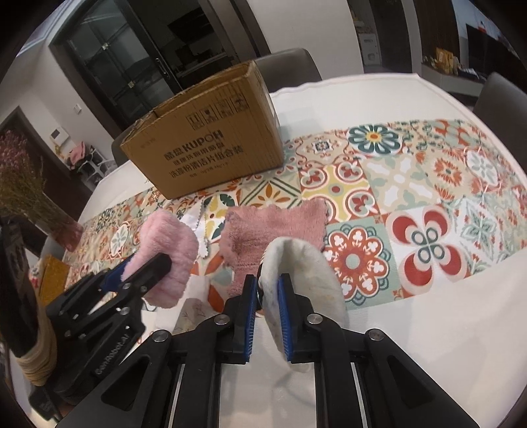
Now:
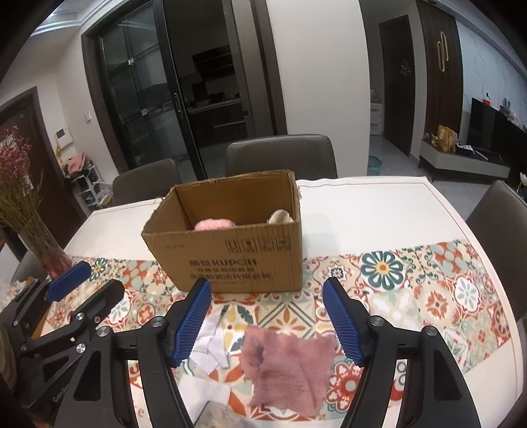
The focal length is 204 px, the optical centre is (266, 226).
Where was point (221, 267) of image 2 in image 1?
[193, 151]
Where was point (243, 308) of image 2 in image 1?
[225, 195]
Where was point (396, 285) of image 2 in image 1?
[392, 150]
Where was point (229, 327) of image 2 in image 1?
[211, 216]
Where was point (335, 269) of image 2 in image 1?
[320, 142]
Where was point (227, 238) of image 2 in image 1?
[187, 113]
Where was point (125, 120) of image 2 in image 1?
[115, 98]
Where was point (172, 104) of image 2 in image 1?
[158, 71]
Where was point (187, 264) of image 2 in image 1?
[164, 160]
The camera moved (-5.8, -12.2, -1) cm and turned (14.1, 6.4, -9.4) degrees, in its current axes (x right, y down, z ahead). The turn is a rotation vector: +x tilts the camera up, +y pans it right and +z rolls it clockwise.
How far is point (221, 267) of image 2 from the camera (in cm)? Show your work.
Match in image 1: (193, 151)
Lens distortion: too large to triangulate
Depth ≈ 28.9 cm
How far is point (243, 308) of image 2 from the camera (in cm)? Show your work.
Match in image 1: (225, 195)
Lens distortion: too large to triangulate
Depth ≈ 32.0 cm
